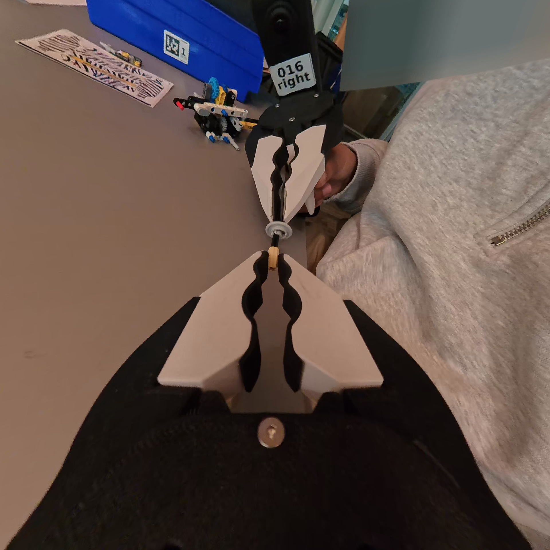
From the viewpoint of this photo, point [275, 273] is 23.1 centimetres away.
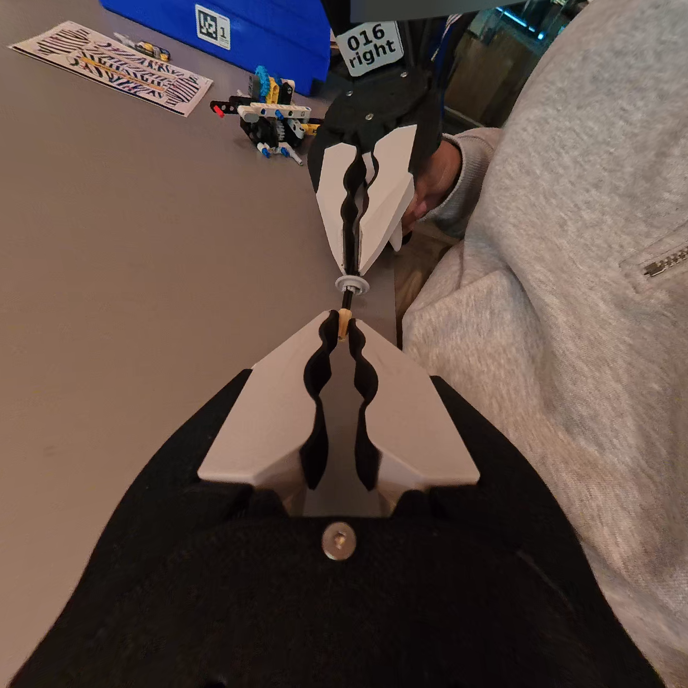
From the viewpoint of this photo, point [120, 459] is 13.4 centimetres away.
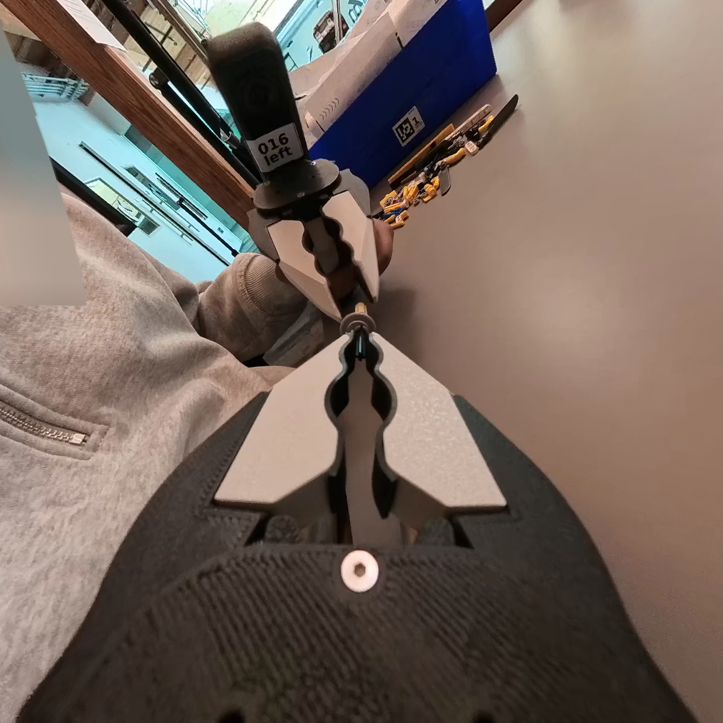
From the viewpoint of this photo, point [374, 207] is 44.3 centimetres away.
